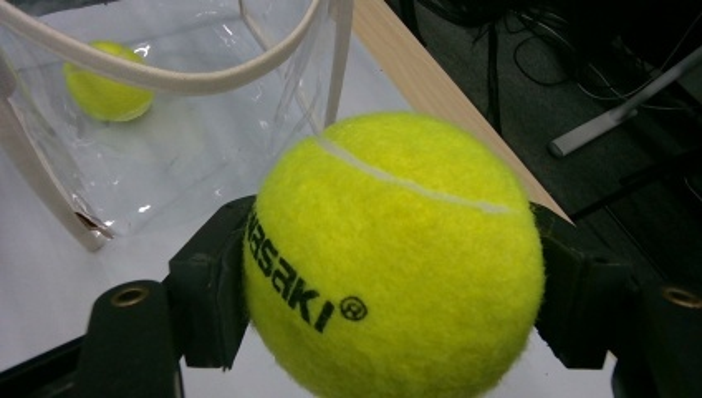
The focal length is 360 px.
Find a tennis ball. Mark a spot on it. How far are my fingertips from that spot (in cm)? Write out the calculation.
Where the fingertips would meet: pixel (378, 219), depth ≈ 11.2 cm
Tennis ball: pixel (393, 261), depth ≈ 6.0 cm
Ahead = object depth − fingertip depth = 6.0 − 11.2 = -5.2 cm
Right of the fingertips ≈ -0.2 cm
Down from the fingertips ≈ 0.4 cm
Straight-line distance = √(ahead² + right² + down²) = √((-5.2)² + (-0.2)² + 0.4²) = 5.2 cm
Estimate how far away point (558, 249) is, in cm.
7.7
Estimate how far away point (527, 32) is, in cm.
156.5
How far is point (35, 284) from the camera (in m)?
0.270
